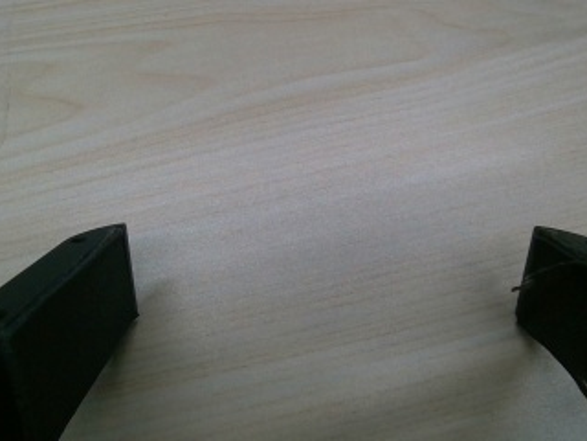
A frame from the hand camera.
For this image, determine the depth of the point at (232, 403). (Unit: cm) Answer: The point at (232, 403) sits about 9.1 centimetres away.
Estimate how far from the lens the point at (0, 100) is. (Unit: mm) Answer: 129 millimetres, roughly.
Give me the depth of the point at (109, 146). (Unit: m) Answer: About 0.121 metres.
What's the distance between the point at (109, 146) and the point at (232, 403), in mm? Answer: approx 83 millimetres
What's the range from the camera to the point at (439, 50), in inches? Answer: The camera is 5.5 inches from the point at (439, 50).
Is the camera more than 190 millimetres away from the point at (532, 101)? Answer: nope
